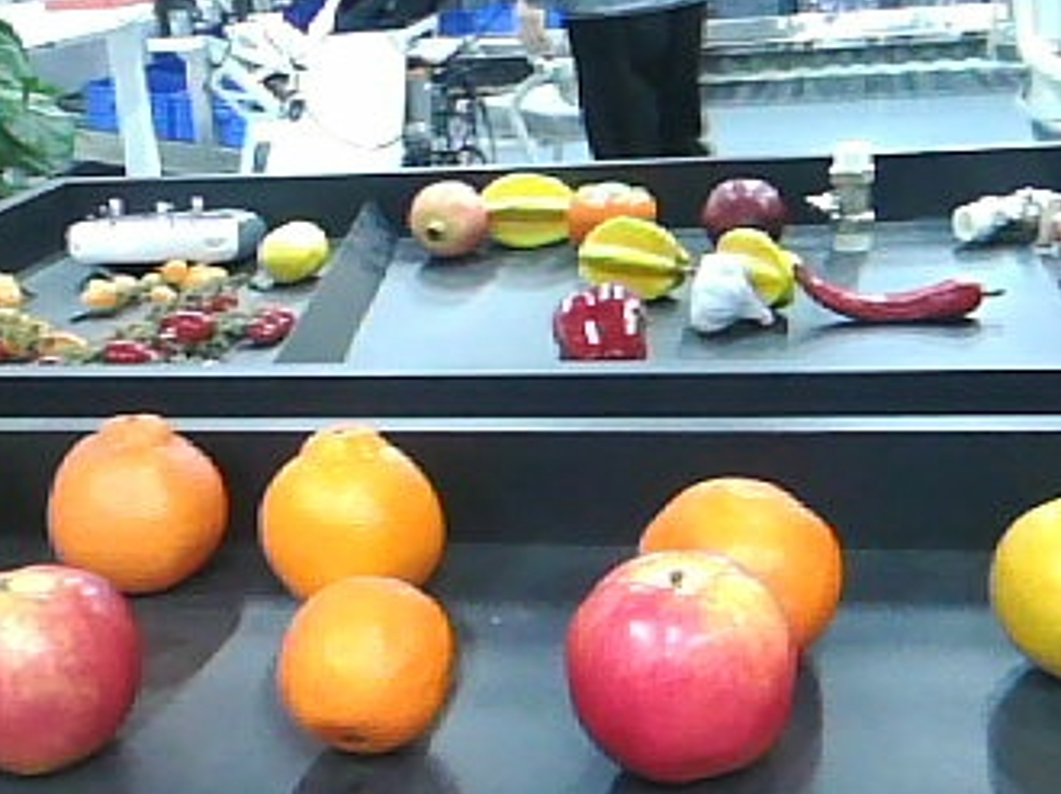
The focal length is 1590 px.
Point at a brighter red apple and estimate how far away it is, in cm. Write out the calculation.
Position in the image: (24, 657)
Endpoints: (3, 573), (53, 769)
Size in pixels = sqrt((53 - 3)^2 + (769 - 573)^2) = 202 px
Actual size ≈ 8.9 cm
Distance from the camera = focal length * actual size / size in pixels = 1590 * 8.9 / 202 = 70.1 cm
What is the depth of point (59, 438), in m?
0.950
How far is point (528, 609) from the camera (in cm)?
84.0
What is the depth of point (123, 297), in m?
1.488
